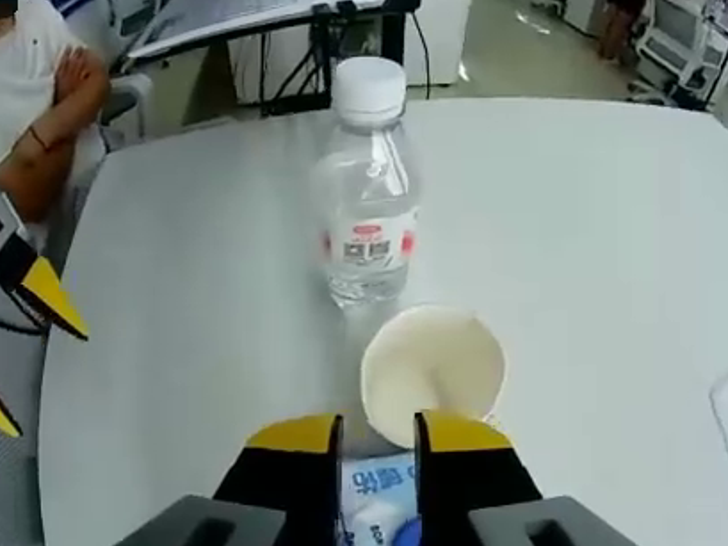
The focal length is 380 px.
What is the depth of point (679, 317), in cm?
26.1
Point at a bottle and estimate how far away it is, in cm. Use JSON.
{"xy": [369, 189], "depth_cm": 17.5}
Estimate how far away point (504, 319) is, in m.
0.268
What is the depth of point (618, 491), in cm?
17.7
